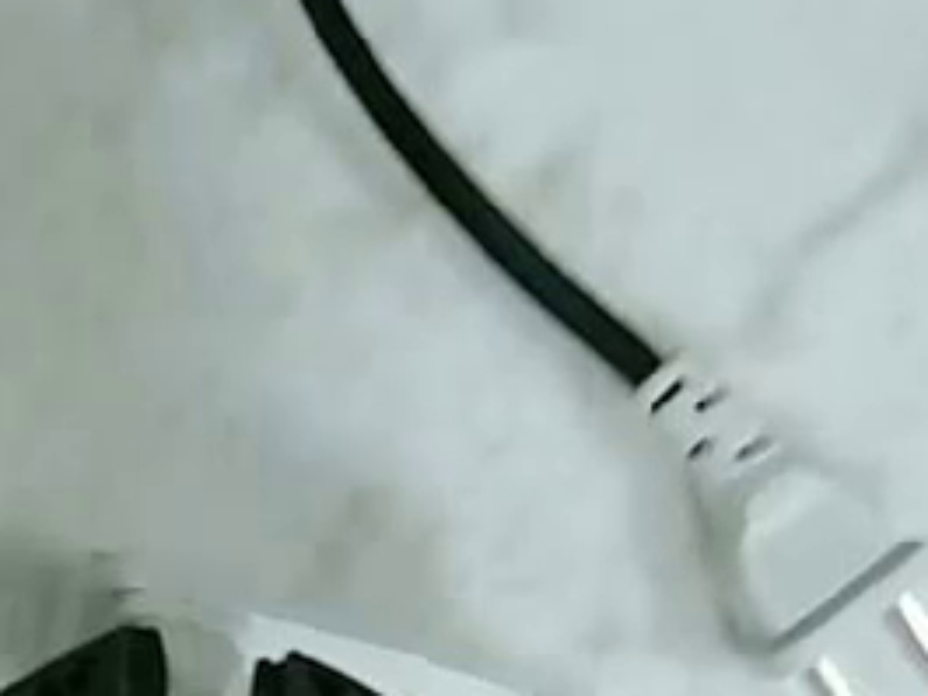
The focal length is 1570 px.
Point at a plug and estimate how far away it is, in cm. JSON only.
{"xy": [807, 564], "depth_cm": 18.3}
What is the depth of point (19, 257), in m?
0.185
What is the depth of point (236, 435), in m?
0.186
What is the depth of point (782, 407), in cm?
19.2
